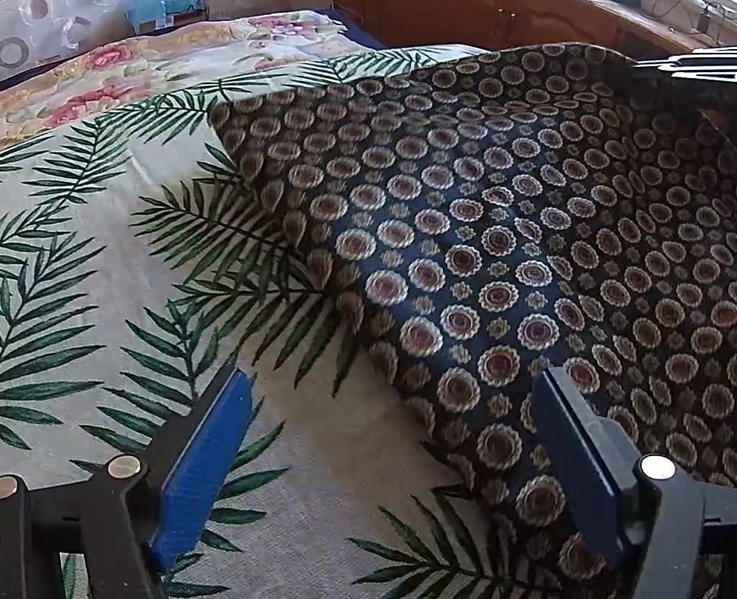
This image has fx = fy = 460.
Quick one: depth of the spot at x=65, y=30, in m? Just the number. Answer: 1.260
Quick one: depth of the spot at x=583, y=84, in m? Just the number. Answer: 0.251
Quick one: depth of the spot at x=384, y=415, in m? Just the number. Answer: 0.154
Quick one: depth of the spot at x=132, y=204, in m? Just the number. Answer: 0.212
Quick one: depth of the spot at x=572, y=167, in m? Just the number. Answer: 0.217
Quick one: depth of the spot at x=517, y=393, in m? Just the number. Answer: 0.141
